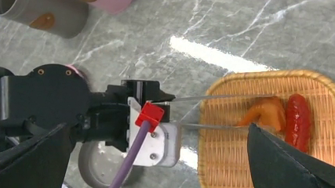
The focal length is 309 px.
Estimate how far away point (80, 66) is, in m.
0.66
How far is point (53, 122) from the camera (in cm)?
24.6
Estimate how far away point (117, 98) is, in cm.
34.6
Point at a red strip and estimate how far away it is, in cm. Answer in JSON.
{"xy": [296, 120], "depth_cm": 38.6}
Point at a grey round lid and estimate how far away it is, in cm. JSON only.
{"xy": [93, 167], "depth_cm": 57.2}
